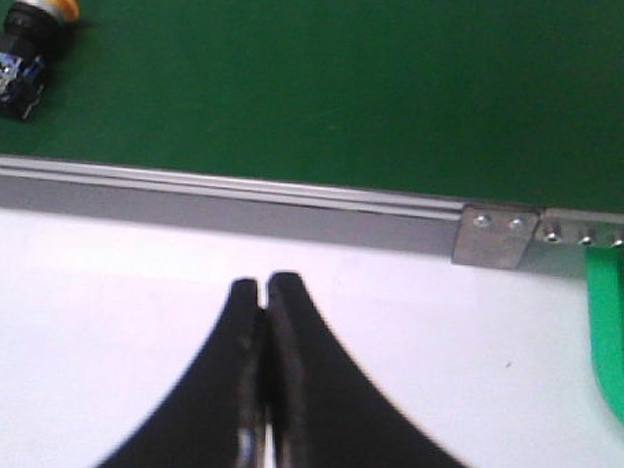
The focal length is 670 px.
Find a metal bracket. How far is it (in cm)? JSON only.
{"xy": [494, 234], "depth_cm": 33.0}
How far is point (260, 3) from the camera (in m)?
0.391
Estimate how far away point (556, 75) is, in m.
0.342
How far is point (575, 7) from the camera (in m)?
0.363
